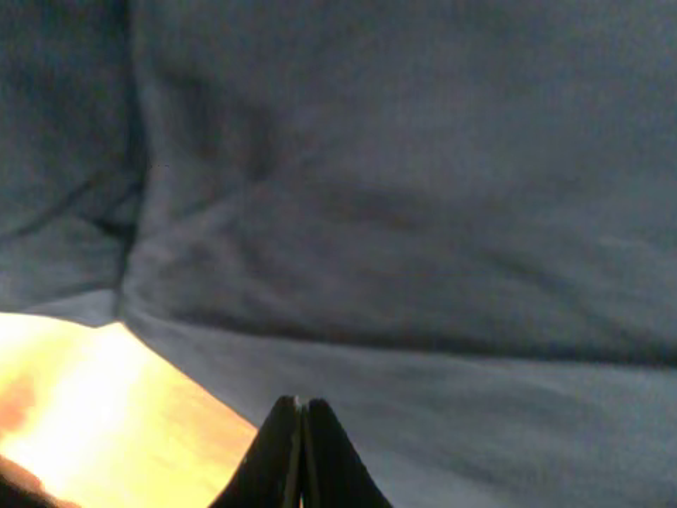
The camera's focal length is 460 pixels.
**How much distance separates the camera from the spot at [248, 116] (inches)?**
5.9 inches.

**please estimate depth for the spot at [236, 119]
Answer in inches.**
6.0 inches.

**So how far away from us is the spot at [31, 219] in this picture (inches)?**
7.7 inches.

